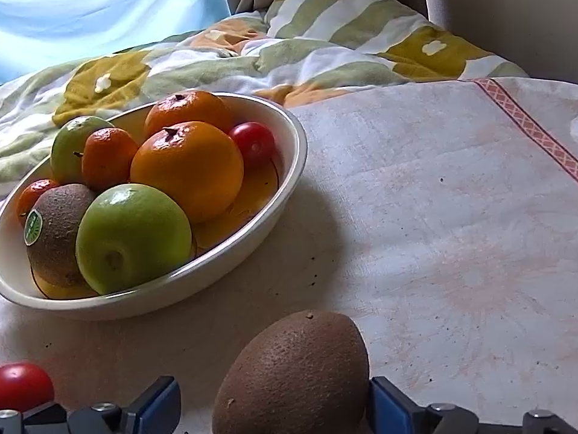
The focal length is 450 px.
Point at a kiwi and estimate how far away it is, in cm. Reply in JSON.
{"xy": [291, 399], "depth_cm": 13.4}
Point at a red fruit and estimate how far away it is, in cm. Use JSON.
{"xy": [16, 386], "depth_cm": 14.8}
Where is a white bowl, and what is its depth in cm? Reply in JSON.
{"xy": [6, 260], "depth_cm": 23.2}
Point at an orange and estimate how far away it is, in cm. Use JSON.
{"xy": [190, 162], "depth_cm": 21.5}
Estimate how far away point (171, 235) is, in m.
0.19
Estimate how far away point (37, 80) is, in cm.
98.7
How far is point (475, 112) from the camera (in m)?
0.29
